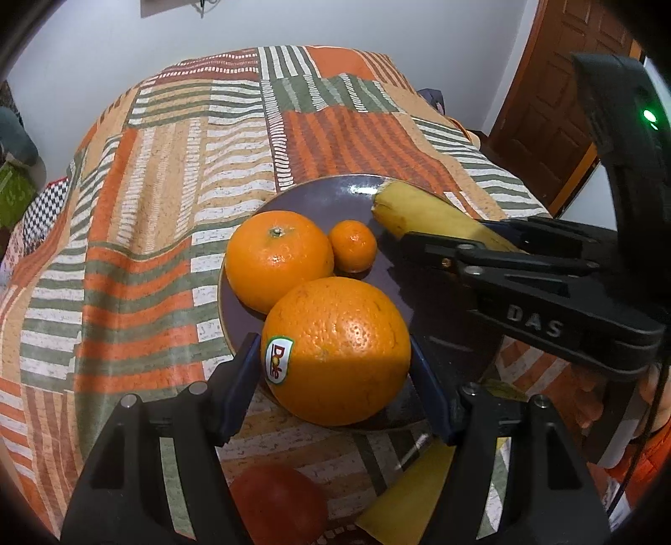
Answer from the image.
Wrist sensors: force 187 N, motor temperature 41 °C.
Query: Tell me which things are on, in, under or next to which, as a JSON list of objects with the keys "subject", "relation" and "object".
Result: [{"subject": "small orange fruit", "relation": "on", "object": "dark plate"}, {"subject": "small orange fruit", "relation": "next to", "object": "larger orange fruit"}, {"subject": "striped cloth", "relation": "under", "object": "dark plate"}]
Query: How far into the scene is the spot at x=175, y=312, counting from the camera (centimetres)? Leave out the unit.
Result: 15
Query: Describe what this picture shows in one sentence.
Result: A black gripper closes around a large orange with a sticker above a dark plate on a striped cloth, while another black gripper reaches in from the right.
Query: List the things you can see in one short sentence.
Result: I can see orange citrus fruits, a yellow banana-like fruit, a round red item, a dark plate, a striped cloth, black grippers and a brown door.
Query: Is the dark purple plate located at x=323, y=197 nearer than 47 centimeters to the camera or not?
Result: Yes.
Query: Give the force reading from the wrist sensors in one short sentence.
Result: The force reading is 187 N.
Query: Judging from the image, how far is the dark purple plate located at x=323, y=197 from the bedspread located at x=168, y=210 (centimetres)? Leave out the unit.
Result: 15
